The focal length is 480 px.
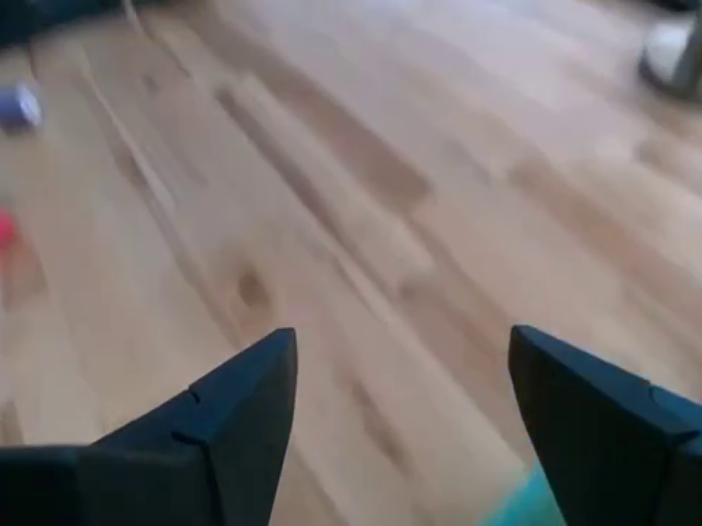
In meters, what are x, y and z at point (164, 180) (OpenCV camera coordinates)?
(-0.152, -0.068, 0.392)

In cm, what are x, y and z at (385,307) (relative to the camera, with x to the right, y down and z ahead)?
(2.2, 2.9, 30.5)

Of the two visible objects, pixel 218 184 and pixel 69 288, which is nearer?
pixel 69 288

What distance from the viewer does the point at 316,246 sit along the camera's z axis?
0.338 metres

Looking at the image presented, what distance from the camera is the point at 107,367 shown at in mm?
301

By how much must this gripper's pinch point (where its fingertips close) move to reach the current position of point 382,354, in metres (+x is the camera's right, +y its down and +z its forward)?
(0.005, 0.037, 0.178)

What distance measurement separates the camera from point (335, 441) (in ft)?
0.855

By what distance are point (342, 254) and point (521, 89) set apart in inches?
9.01

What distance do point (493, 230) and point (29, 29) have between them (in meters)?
0.560

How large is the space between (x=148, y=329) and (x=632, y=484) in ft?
0.994

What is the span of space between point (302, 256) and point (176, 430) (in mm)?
274

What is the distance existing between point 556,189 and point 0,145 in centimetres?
48.5

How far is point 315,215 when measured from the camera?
35.4 cm

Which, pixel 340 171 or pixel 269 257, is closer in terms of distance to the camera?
pixel 269 257

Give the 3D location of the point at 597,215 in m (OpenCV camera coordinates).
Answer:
(0.174, -0.034, 0.327)

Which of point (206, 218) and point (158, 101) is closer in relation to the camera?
point (206, 218)

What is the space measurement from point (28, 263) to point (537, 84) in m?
0.439

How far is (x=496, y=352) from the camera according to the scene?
0.279 m

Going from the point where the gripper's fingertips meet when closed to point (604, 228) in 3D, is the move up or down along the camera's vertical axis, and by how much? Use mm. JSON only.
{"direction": "up", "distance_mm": 42}

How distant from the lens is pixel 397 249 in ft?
1.079

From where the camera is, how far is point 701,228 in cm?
31.1

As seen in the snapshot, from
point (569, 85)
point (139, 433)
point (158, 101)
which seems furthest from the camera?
point (158, 101)

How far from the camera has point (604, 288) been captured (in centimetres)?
29.5

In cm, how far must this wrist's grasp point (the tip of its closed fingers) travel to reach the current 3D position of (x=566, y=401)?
3.6

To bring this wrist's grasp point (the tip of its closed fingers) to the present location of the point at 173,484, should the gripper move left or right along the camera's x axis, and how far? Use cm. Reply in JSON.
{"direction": "left", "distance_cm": 3.4}

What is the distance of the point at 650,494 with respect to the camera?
2.43 inches

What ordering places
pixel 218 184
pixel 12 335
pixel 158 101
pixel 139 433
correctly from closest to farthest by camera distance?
pixel 139 433 < pixel 12 335 < pixel 218 184 < pixel 158 101
